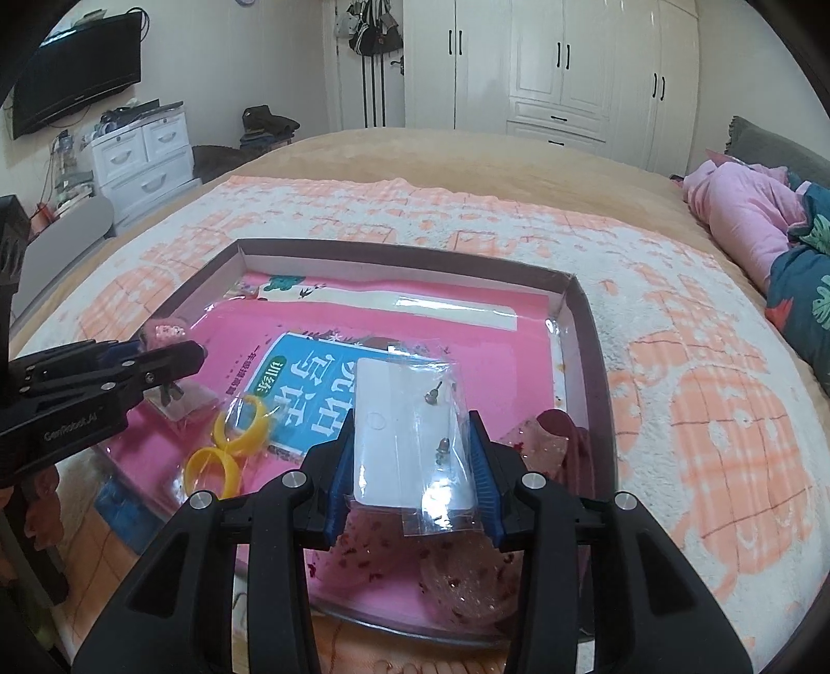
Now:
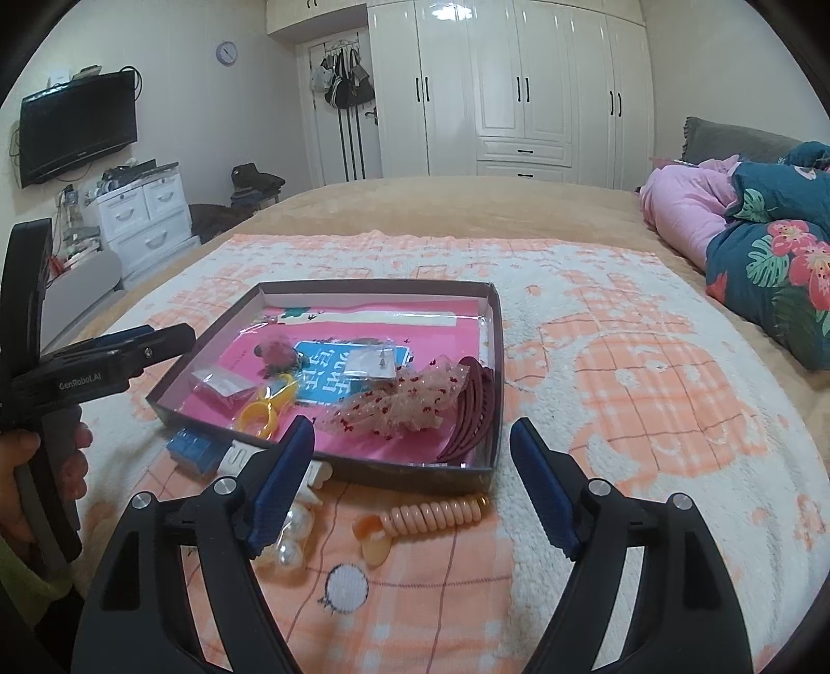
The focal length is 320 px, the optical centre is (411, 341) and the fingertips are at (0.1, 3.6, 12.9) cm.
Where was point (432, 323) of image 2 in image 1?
[482, 323]
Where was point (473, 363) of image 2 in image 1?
[566, 425]
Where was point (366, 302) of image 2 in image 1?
[385, 277]
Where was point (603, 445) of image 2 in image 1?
[698, 544]
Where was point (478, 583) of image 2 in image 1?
out of view
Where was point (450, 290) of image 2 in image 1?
[508, 275]
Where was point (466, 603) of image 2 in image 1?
out of view
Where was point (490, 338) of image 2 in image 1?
[570, 361]
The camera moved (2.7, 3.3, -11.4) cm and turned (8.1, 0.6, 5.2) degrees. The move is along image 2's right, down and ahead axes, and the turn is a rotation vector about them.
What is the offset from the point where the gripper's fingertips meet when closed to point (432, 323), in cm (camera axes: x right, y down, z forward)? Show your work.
Same point in image 1: (482, 323)
Lens distortion: small
Corrected for the turn = (482, 323) rotated by (-8.1, -0.6, -5.2) degrees = (479, 362)
Disparity in x = 479 - 432 = 47 px
Pixels from centre = 479 - 411 = 68 px
Depth = (focal length * move right - pixels from centre * move ahead) / disparity = (320 * 2.7 - 68 * (-11.4)) / 47 = (864 - (-775.2)) / 47 = 1639.2 / 47 = 34.9 cm
Right of the camera = (x - centre x) * depth / focal length = (432 - 411) * 34.9 / 320 = 2.3 cm
Down from the camera = (y - centre y) * depth / focal length = (323 - 341) * 34.9 / 320 = -2.0 cm
From the fingertips = (right, down, depth) - fingertips = (2.3, -2.0, 34.9) - (0.1, 3.6, 12.9) = (2.2, -5.6, 22.0) cm
Between the fingers? no
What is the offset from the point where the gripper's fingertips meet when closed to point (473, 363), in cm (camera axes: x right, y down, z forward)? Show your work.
Same point in image 1: (566, 425)
Lens distortion: too large to triangulate
Depth ~ 24.1 cm
Right of the camera = (x - centre x) * depth / focal length = (473 - 411) * 24.1 / 320 = 4.7 cm
Down from the camera = (y - centre y) * depth / focal length = (363 - 341) * 24.1 / 320 = 1.7 cm
From the fingertips = (right, down, depth) - fingertips = (4.7, 1.7, 24.1) - (0.1, 3.6, 12.9) = (4.6, -1.9, 11.2) cm
Between the fingers? no
